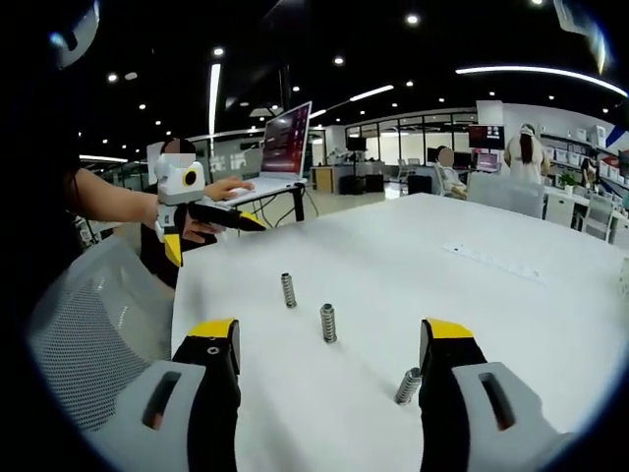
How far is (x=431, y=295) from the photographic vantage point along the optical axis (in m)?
0.292

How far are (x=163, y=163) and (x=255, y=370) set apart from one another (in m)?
0.312

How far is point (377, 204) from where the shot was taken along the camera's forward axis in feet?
3.001

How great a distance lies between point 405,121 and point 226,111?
502.3 centimetres

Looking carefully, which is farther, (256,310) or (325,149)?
(325,149)

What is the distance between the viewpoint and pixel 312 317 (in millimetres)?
282

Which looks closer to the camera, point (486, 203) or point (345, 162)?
point (486, 203)

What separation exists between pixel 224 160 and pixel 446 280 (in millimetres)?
6053

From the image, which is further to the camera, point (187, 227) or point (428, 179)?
point (428, 179)

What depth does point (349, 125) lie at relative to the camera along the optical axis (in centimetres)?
557.8

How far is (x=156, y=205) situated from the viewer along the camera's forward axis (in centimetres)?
25.9

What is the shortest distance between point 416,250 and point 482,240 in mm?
221

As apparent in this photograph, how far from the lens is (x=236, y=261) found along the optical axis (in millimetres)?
478

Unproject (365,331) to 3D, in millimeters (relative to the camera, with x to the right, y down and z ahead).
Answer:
(54, 129, 245)

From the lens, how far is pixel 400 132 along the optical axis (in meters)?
5.380

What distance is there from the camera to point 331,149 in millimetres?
5716

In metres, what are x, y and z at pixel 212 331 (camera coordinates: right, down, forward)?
(-0.076, 0.068, 0.116)

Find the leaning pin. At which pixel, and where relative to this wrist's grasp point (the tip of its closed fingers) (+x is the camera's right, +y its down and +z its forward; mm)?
[408,385], offset (65, 63, -1)
